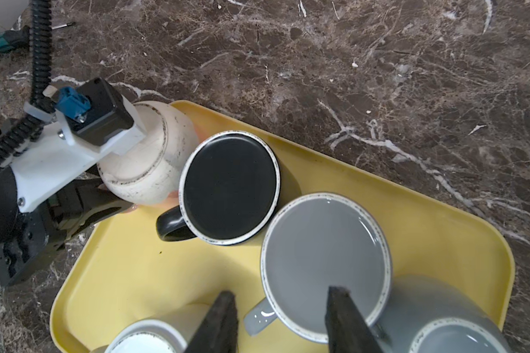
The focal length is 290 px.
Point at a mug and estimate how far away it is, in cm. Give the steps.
Position in the image: (324, 245)
Edges: (261, 256), (389, 288)
Size in the image = sqrt((389 - 261)^2 + (288 - 256)^2) = 132 px
Real size ≈ 7.3 cm
Depth = focal length * real size / size in the image = 290 * 7.3 / 132 = 16.0 cm
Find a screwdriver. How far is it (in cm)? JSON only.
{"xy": [2, 42], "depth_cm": 44.9}
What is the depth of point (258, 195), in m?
0.20
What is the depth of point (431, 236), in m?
0.26
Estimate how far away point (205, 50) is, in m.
0.39
